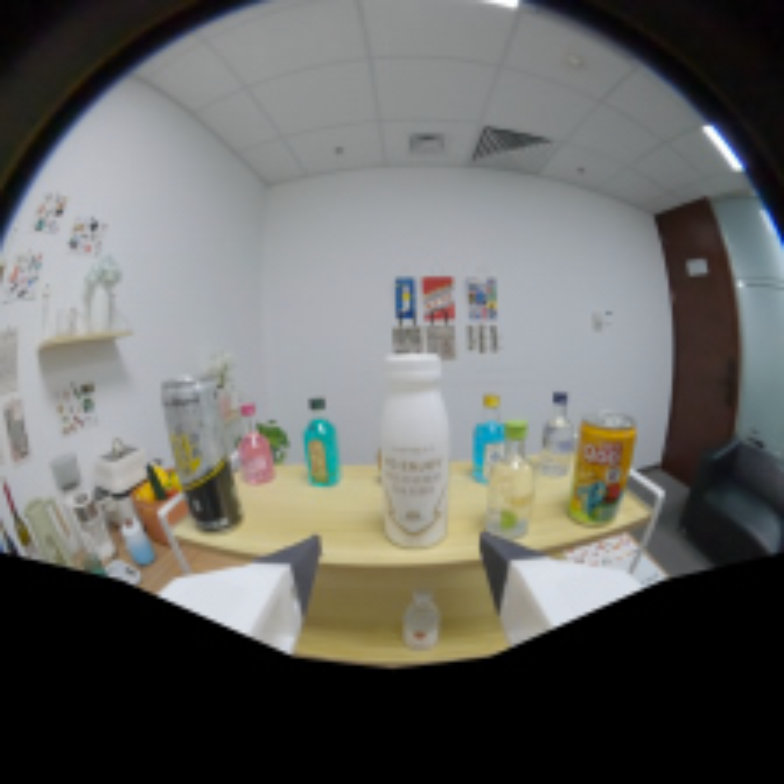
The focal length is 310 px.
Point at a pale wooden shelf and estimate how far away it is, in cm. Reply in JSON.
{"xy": [351, 533], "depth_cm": 24.5}
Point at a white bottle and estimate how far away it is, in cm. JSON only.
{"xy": [414, 453], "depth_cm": 20.6}
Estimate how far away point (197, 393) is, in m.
0.211
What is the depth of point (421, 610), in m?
0.250
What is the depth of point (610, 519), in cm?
20.0
